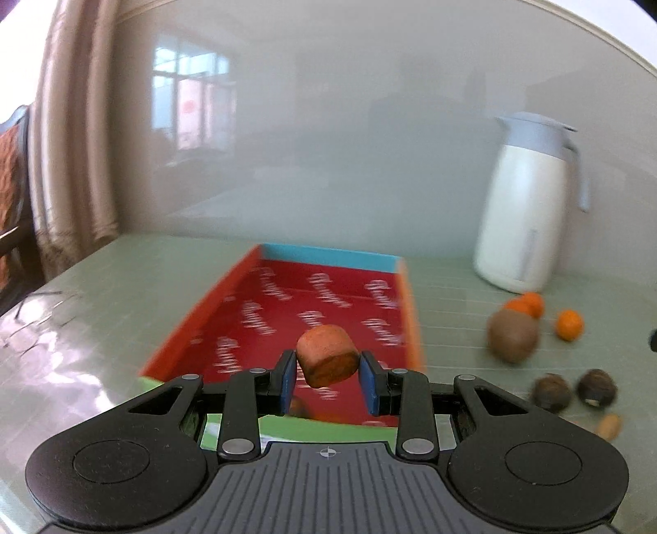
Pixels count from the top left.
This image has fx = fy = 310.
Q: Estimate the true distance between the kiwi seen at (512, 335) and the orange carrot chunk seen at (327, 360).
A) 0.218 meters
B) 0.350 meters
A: A
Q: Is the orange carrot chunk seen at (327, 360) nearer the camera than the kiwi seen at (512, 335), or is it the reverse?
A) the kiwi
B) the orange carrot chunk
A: B
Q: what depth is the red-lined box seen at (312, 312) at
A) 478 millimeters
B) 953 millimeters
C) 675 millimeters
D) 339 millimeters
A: D
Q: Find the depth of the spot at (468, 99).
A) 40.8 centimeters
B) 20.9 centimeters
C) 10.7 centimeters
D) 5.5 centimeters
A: A
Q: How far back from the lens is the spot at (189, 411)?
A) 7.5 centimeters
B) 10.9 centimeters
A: A
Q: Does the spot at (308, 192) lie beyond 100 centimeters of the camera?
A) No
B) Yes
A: A
